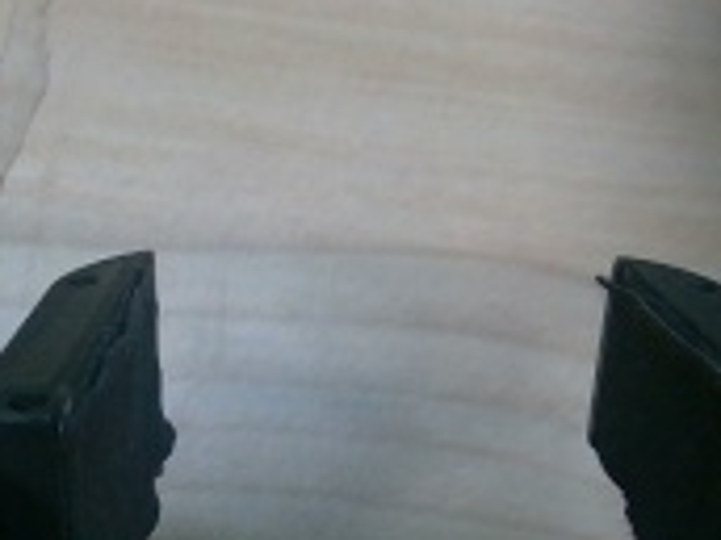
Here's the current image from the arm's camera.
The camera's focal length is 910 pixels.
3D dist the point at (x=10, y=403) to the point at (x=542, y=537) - 9 cm
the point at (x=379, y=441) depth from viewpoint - 14 cm
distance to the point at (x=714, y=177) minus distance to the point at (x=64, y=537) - 10 cm
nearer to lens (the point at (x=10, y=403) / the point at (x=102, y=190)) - The point at (x=10, y=403)
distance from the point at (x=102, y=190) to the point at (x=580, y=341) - 8 cm
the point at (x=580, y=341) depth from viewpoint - 15 cm
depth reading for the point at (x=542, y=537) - 13 cm
